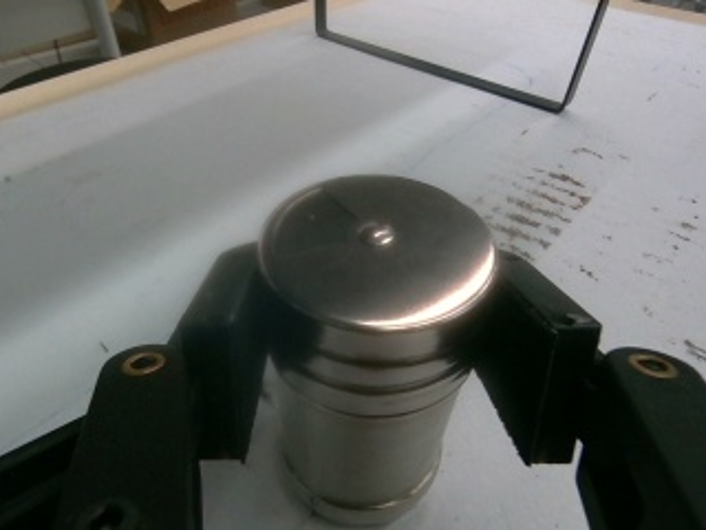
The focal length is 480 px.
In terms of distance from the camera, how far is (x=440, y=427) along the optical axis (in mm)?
84

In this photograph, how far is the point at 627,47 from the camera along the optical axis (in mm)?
382

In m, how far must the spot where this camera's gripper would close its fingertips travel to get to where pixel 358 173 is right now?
0.14

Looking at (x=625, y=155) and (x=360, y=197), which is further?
(x=625, y=155)

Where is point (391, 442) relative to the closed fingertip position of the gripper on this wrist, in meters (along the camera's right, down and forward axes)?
(0.004, 0.020, -0.038)

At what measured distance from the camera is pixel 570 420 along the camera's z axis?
0.08m

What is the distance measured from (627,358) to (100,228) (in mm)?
198

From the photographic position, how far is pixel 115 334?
15.9 cm

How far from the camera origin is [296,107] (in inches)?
11.32

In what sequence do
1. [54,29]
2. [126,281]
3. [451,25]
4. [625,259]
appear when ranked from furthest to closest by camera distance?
[54,29] > [451,25] > [625,259] > [126,281]

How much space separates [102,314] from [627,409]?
160 millimetres

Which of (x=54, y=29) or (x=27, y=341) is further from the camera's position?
(x=54, y=29)

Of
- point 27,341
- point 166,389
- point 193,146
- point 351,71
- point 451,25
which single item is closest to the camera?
point 166,389

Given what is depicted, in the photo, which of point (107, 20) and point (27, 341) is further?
point (107, 20)

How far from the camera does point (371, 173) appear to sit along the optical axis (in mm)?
239

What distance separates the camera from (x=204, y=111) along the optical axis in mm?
280

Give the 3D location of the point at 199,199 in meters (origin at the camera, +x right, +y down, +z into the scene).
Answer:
(-0.071, -0.030, 0.217)

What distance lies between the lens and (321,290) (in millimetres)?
62

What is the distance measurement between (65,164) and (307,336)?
0.23 metres

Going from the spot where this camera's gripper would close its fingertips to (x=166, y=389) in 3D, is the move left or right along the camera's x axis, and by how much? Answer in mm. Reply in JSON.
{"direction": "left", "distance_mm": 27}

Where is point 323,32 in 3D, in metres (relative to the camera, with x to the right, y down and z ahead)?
(-0.024, -0.183, 0.374)

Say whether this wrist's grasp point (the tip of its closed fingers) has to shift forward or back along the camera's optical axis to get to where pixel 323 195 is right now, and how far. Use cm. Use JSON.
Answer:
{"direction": "back", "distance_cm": 3.8}

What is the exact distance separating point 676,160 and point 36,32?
5.544 feet

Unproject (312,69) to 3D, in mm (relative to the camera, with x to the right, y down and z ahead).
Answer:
(-29, -135, 331)

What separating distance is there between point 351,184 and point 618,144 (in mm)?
245

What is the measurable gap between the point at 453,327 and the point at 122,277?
0.15m

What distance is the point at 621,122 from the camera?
290mm
